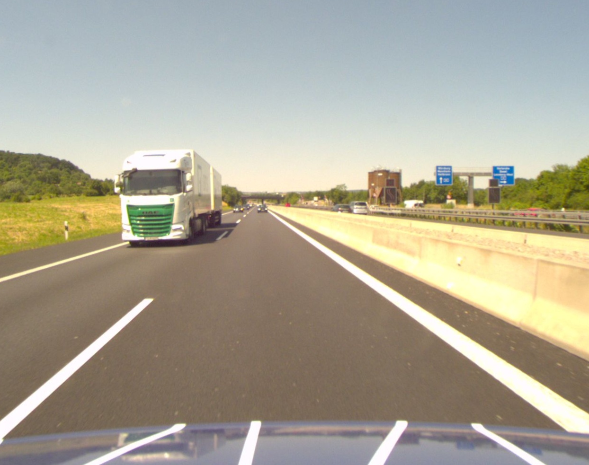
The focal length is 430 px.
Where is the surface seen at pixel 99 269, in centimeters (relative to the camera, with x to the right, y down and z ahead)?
(-532, 99, 1122)

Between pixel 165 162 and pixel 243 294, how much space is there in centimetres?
974

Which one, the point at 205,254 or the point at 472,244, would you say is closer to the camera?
the point at 472,244

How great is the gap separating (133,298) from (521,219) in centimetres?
3098

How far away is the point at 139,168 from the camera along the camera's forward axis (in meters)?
15.8

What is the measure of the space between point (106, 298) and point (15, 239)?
59.8ft

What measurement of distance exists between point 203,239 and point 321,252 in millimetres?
7874

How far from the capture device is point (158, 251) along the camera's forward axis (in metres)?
15.5

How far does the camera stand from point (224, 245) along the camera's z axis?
1728cm

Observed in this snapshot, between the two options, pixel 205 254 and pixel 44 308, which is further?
pixel 205 254

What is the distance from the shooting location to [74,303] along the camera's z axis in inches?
288

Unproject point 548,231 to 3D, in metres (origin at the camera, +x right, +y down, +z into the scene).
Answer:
(15.15, -0.16, 27.72)

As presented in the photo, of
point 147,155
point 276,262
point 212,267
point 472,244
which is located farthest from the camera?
point 147,155

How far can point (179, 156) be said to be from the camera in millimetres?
17502

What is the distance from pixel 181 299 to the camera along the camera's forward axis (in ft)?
24.9

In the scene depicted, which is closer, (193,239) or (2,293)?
(2,293)

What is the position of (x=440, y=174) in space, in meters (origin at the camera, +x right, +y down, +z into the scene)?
(25.47, -10.56, 79.53)

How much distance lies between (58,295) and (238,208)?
2782 inches

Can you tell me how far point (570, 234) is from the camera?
2502cm

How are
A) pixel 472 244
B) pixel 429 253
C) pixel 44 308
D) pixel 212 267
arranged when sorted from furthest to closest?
pixel 212 267 → pixel 472 244 → pixel 429 253 → pixel 44 308

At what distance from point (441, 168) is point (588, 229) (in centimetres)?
5238

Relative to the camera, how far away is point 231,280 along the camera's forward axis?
30.7ft

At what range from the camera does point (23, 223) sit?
2565 centimetres
